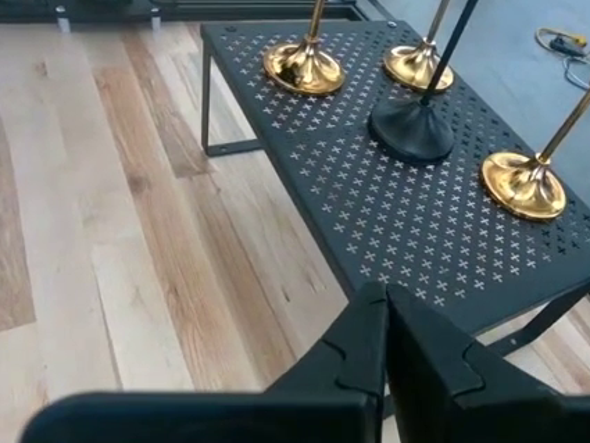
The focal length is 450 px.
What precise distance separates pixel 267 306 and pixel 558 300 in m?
0.240

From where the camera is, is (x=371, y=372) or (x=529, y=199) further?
(x=529, y=199)

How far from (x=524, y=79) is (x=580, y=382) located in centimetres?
264.0

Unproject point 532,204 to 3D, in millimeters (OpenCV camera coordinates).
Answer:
(163, -11, 294)

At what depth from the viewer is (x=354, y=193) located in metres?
0.283

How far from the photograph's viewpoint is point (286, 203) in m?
0.452

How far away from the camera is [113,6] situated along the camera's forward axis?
0.577 m

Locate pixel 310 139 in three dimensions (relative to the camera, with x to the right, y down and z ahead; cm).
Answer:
(1.1, -5.6, 30.8)

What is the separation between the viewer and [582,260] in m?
0.279

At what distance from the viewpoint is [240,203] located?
0.441 m

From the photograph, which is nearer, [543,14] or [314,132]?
[314,132]

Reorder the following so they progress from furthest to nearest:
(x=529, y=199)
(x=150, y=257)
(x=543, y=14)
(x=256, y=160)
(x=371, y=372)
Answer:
(x=543, y=14) > (x=256, y=160) > (x=150, y=257) > (x=529, y=199) > (x=371, y=372)

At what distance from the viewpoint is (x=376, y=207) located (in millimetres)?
276

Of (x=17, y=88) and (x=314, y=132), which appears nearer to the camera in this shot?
(x=314, y=132)

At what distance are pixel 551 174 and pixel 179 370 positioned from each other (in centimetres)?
30.4

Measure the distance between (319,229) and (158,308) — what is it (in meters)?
0.166

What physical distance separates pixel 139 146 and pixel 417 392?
44.2 centimetres

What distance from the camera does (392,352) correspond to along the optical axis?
0.087 m

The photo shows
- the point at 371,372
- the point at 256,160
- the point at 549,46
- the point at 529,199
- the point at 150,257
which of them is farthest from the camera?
the point at 549,46

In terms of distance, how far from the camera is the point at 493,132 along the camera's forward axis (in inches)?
13.96

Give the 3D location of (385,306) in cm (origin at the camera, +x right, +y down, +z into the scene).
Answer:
(1.8, 1.7, 8.8)

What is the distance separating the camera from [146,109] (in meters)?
0.503

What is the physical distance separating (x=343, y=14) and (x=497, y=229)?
0.561 metres
